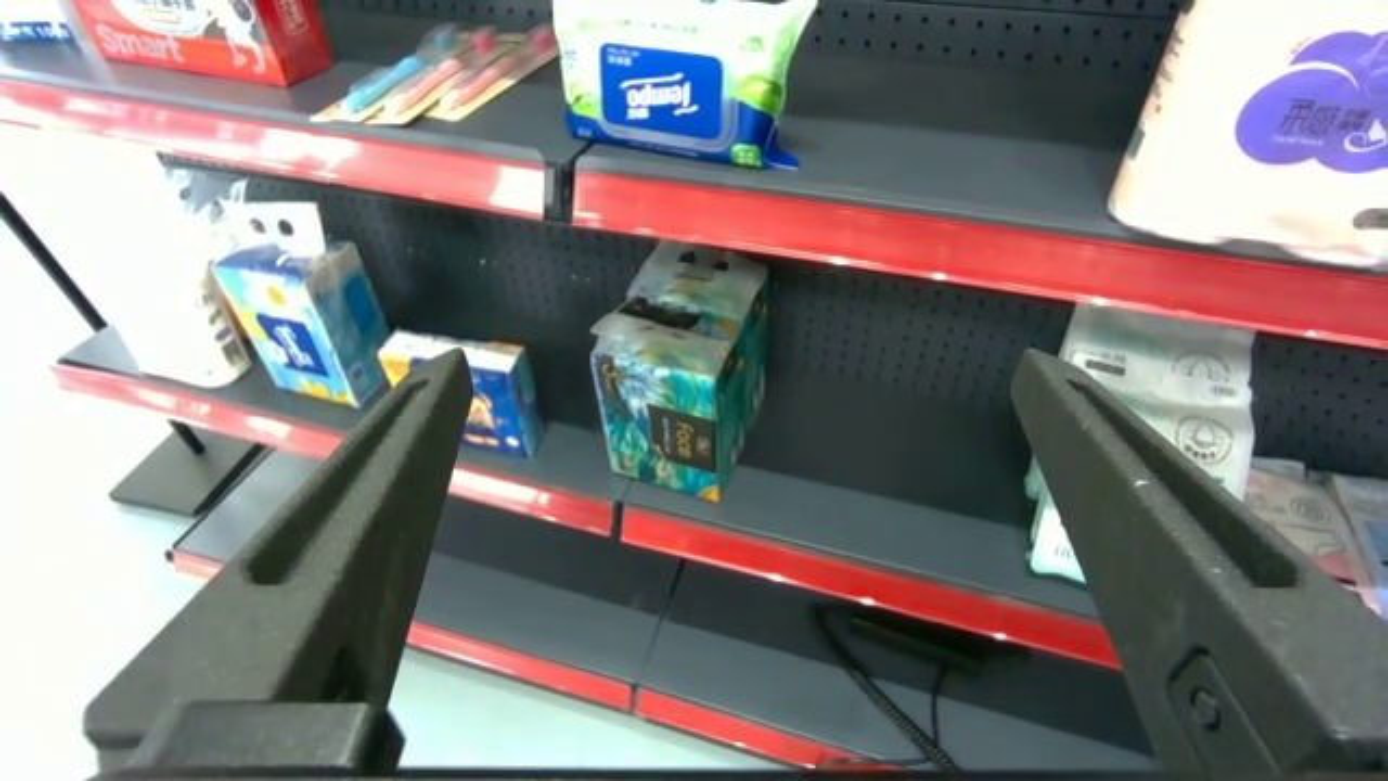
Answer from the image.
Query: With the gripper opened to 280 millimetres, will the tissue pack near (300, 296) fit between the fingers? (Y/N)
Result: Y
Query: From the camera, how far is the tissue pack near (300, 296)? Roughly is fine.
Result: approx. 29 inches
